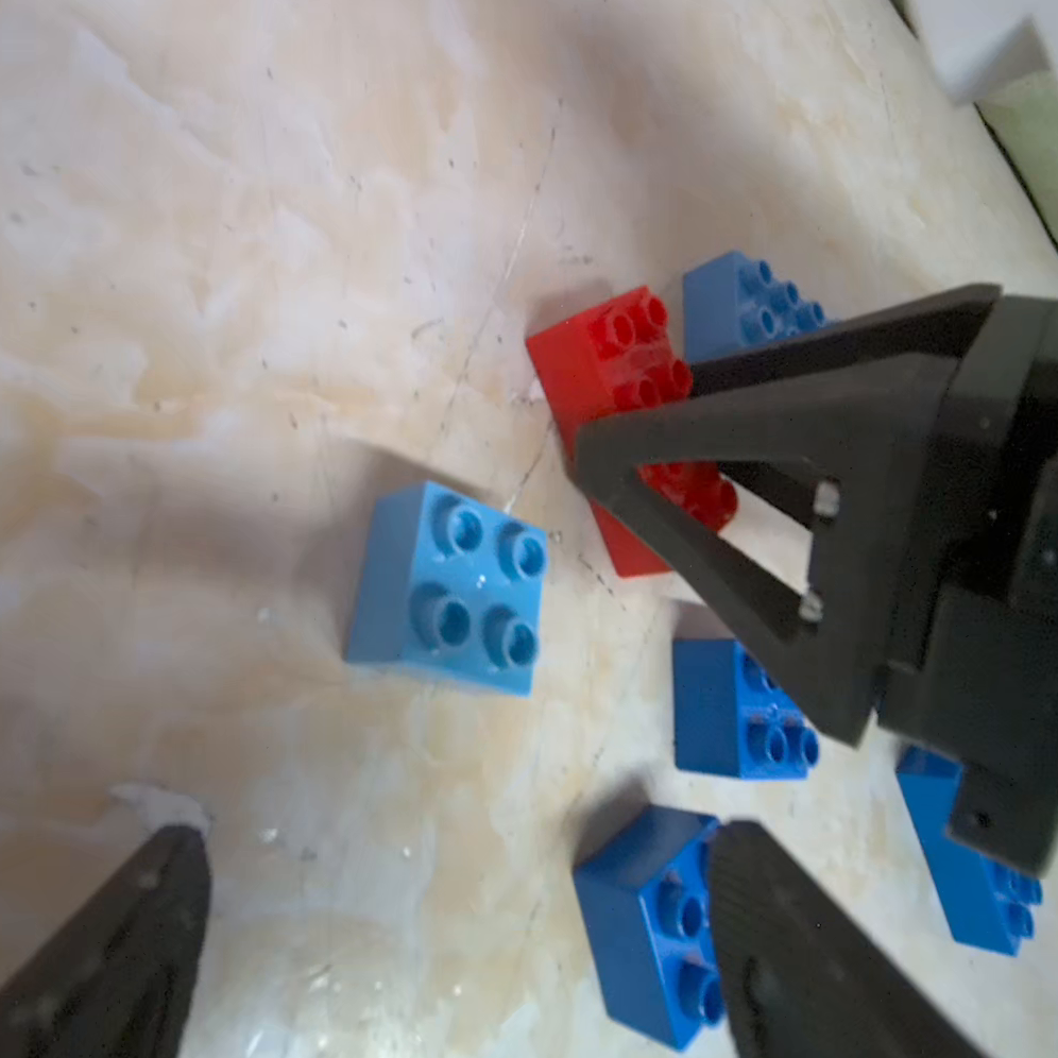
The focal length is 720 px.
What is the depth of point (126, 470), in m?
0.119
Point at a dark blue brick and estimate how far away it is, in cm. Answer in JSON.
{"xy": [637, 917], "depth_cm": 14.8}
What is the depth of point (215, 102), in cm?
14.3
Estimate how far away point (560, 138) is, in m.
0.210
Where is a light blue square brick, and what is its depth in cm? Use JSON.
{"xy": [451, 585], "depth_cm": 13.1}
